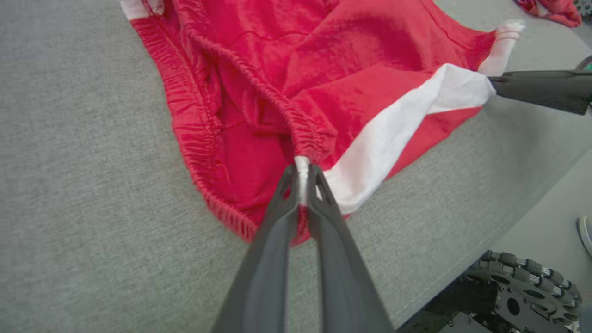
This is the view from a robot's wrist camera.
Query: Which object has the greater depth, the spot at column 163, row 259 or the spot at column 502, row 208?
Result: the spot at column 502, row 208
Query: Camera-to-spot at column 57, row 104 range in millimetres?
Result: 118 millimeters
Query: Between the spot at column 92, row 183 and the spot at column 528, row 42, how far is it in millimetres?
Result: 479 millimeters
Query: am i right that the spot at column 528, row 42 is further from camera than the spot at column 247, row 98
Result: yes
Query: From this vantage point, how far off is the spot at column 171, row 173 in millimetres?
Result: 120 millimeters
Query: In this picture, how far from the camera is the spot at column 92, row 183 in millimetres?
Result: 109 millimeters
